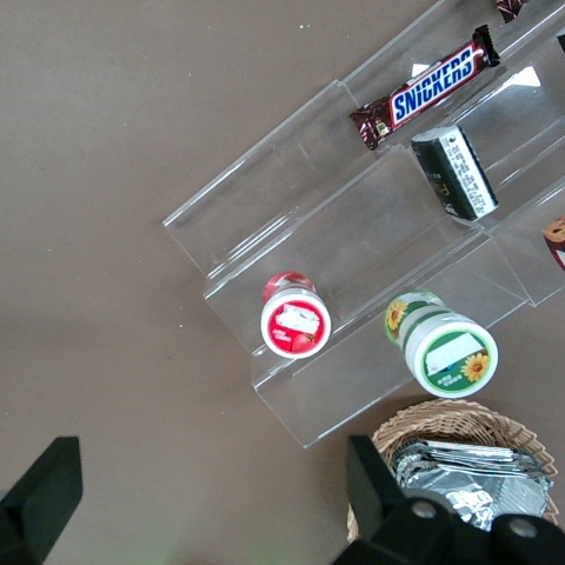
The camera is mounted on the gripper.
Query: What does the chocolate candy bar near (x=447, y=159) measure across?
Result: 4.0 cm
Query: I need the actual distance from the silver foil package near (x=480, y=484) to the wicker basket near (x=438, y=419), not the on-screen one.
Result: 7.8 cm
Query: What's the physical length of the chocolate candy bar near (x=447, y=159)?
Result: 7.9 cm
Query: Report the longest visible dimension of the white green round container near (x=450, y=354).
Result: 9.1 cm
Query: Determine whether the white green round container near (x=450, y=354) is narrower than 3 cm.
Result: no
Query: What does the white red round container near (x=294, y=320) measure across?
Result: 5.3 cm
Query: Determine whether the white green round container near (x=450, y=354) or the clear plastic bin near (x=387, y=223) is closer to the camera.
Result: the white green round container
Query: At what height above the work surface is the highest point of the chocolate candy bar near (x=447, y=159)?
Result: 14.1 cm
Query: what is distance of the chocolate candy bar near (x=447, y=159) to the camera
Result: 34.8 cm
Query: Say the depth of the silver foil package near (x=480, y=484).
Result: 48.0 cm
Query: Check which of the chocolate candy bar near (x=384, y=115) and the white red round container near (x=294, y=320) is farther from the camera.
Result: the chocolate candy bar
